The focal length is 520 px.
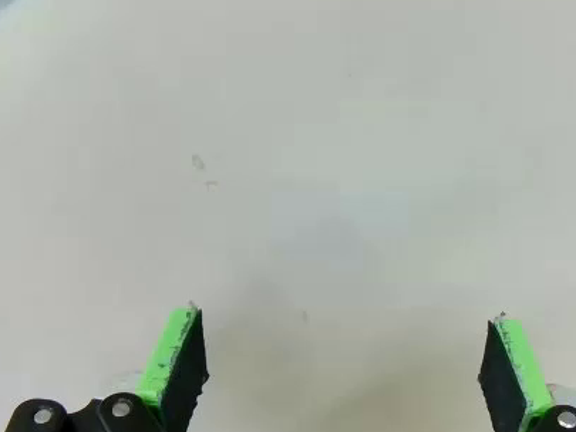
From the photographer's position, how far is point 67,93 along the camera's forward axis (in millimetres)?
275

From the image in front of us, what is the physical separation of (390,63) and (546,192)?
0.10m

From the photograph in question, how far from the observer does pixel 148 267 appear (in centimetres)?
25.8

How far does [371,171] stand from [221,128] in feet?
0.26

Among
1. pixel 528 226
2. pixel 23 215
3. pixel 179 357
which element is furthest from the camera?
pixel 23 215

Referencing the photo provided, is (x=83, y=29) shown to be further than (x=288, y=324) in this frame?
Yes

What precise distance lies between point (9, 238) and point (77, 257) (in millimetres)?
53

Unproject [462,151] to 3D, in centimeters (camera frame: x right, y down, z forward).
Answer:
(8.2, -3.0, 23.2)

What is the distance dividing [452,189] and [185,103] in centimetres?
14.1

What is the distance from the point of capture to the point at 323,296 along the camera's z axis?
9.46 inches

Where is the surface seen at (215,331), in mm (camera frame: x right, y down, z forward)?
(-36, 57, 249)

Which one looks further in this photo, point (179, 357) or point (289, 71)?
point (289, 71)

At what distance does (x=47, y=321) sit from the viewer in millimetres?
268

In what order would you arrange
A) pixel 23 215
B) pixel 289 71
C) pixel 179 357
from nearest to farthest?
pixel 179 357 < pixel 289 71 < pixel 23 215

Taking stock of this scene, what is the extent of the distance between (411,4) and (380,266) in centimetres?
13.2

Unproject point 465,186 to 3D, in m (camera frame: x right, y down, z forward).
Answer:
(0.083, -0.013, 0.231)

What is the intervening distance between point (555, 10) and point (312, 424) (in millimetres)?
243

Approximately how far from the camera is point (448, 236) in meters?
0.23

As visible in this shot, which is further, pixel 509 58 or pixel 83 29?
pixel 83 29

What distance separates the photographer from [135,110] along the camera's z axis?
265mm

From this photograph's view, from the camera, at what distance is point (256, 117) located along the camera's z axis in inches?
9.91

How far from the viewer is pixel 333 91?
245 mm

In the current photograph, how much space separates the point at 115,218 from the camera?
0.26m
